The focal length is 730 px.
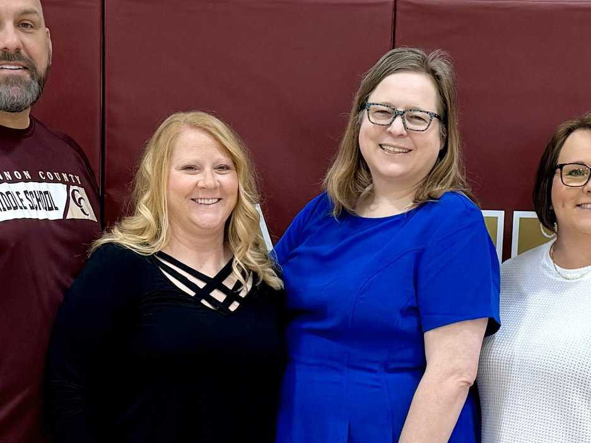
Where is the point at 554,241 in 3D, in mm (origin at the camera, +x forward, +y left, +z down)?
(1743, -613, 48)

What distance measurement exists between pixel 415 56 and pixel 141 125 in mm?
790

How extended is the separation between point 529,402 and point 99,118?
4.31 feet

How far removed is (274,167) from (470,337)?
0.80 m

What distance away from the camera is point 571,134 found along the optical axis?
168 centimetres

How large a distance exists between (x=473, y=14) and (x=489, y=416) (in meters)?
1.07

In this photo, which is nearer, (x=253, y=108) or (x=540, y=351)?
(x=540, y=351)

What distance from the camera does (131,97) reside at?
6.55 ft

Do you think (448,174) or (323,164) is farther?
(323,164)

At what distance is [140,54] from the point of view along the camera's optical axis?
1987mm

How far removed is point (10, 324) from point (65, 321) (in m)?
0.16

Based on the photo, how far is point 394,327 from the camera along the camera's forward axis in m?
1.48

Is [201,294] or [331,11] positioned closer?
[201,294]

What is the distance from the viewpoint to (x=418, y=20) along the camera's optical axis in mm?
2000

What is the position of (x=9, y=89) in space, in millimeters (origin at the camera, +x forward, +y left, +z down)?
(1614, 636, -294)

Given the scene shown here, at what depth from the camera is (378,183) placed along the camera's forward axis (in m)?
1.65

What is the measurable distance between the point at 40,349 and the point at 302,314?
0.57m

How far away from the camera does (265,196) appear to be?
206 cm

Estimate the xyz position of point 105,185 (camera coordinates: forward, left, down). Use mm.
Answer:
(2018, 529, -100)

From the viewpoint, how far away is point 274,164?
2036mm

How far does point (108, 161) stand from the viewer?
201 cm
